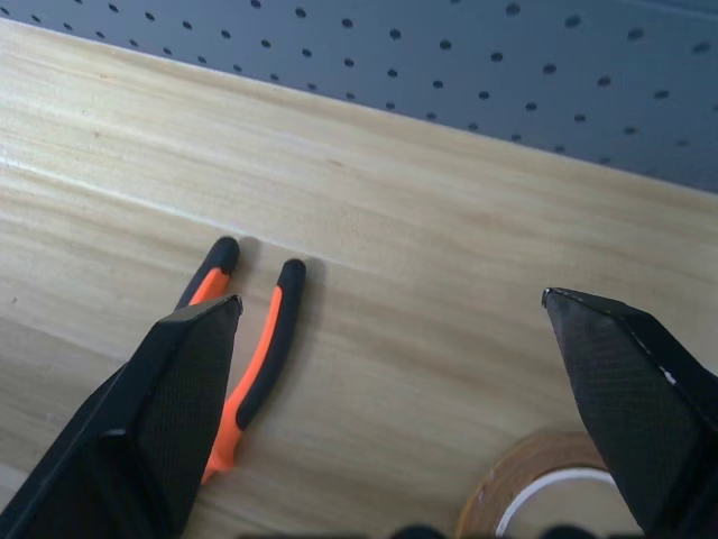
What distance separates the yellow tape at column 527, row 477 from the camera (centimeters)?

About 18.5 centimeters.

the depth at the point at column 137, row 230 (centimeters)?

It's about 23.3 centimeters away.

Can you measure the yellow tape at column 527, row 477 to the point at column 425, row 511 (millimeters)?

That's roughly 45 millimeters.

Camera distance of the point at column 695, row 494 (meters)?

Depth: 0.063 meters.

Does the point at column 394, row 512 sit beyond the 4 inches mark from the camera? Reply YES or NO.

YES

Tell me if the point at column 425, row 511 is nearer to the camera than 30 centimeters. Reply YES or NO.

YES

